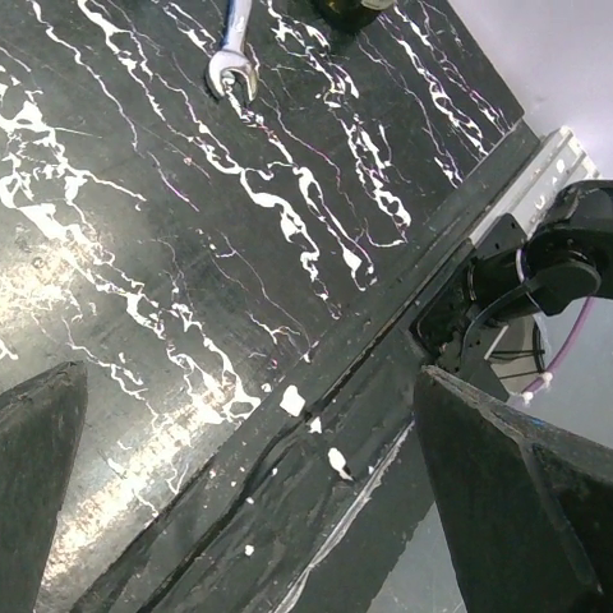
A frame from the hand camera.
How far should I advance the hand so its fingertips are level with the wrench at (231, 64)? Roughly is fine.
34 centimetres

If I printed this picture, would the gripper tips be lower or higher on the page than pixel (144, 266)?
Lower

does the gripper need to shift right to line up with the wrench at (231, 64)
No

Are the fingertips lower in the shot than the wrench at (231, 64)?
Yes

